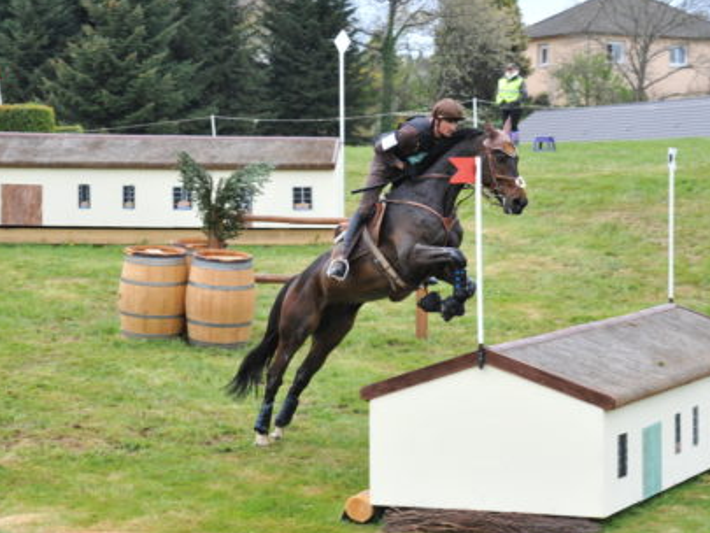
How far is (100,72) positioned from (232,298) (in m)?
26.3

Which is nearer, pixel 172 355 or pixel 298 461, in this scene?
pixel 298 461

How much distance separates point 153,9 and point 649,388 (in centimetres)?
3349

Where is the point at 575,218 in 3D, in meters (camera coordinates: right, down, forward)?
(3.41, -0.74, 19.98)

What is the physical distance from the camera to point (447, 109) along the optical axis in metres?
9.02

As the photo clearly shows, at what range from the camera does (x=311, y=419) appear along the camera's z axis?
433 inches

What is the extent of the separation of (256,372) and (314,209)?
8.73 m

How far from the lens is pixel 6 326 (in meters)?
14.1

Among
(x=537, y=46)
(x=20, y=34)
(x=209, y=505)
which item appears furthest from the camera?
(x=537, y=46)

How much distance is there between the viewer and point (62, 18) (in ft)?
136

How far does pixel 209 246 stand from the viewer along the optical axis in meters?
14.4

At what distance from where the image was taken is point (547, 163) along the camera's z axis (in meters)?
25.2

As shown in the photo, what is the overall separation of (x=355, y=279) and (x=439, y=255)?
0.95 meters

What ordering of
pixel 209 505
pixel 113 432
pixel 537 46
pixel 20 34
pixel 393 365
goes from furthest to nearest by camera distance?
pixel 537 46
pixel 20 34
pixel 393 365
pixel 113 432
pixel 209 505

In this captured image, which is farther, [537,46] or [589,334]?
[537,46]

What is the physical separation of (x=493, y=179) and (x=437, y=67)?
38895mm

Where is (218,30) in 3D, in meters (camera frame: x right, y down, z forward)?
(-4.57, -7.89, 43.77)

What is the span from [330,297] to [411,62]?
41.1m

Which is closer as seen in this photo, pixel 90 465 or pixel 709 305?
pixel 90 465

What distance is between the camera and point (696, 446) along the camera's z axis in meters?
8.74

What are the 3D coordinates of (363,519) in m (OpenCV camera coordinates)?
(0.05, 1.57, 8.07)

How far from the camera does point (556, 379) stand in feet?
24.6

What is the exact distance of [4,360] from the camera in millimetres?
12691
